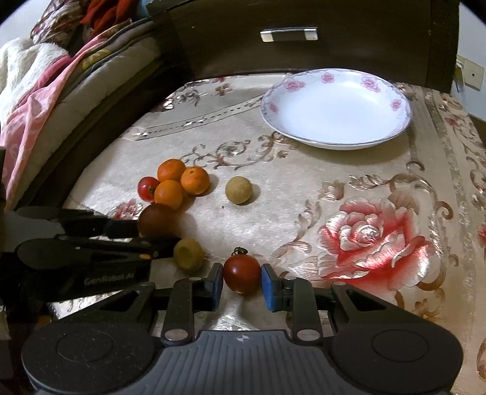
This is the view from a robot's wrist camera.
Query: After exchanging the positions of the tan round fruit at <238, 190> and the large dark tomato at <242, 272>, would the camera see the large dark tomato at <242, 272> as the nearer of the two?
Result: No
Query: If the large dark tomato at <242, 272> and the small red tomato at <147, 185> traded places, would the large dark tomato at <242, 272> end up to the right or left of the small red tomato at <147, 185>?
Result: Left
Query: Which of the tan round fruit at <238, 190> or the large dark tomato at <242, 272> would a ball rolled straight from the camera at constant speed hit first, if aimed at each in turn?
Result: The large dark tomato
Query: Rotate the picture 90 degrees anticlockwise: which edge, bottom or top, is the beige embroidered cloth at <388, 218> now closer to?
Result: Top
